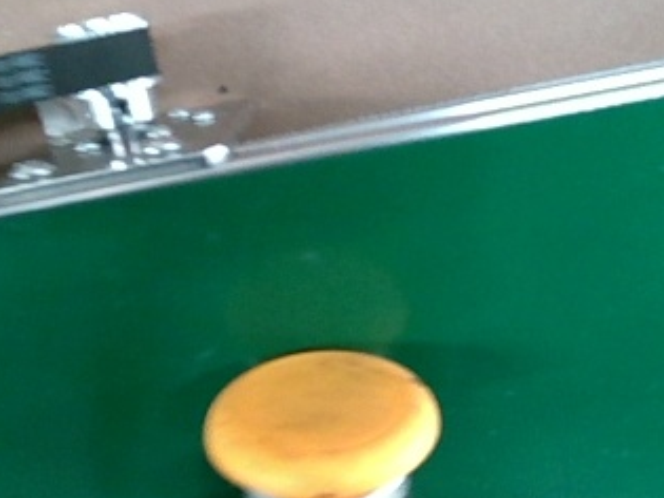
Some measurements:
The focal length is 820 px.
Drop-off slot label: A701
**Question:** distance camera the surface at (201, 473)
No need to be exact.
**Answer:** 6 inches.

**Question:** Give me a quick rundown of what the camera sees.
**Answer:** A rounded yellow-orange cap on a pale base sits at the bottom of the frame, in front of a flat green surface. A silvery metal strip runs along the green surface's upper edge, with a brownish area beyond it. At the upper left there's a metal fitting with screws and a black band-like piece.

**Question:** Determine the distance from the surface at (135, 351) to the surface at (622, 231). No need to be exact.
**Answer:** 4 inches.

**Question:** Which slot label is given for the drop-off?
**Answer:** A701

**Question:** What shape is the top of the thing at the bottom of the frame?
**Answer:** It's rounded and looks like an oval from this angle.

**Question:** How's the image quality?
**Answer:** Soft, a bit blurry and grainy

